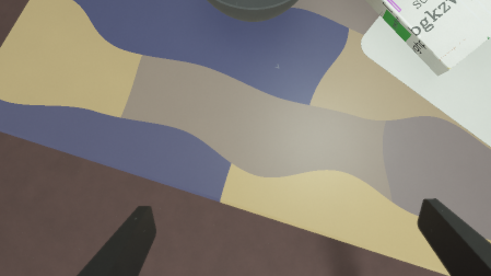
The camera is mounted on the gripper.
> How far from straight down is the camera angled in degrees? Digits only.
11
